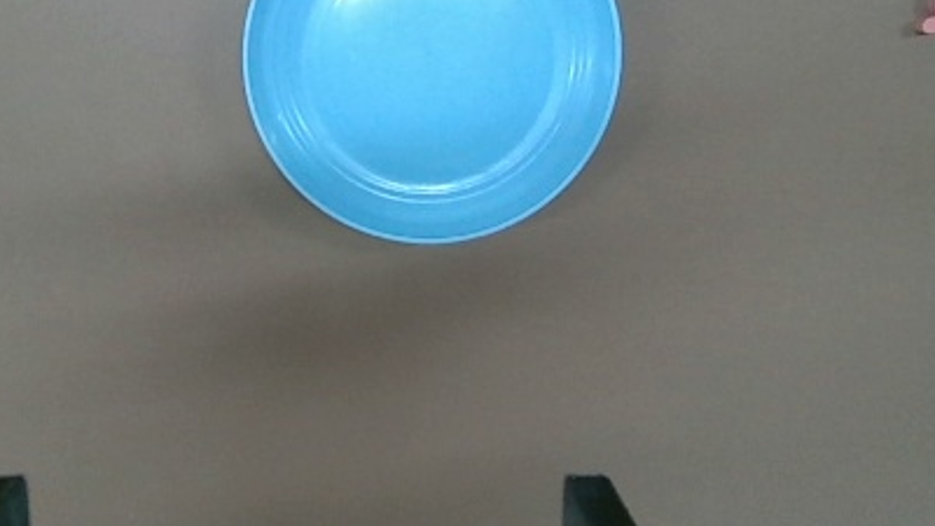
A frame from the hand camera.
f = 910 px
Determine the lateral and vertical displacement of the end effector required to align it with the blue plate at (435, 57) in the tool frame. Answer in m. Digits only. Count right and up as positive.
[0.053, 0.085]
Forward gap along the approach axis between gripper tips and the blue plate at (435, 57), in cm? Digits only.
33.4
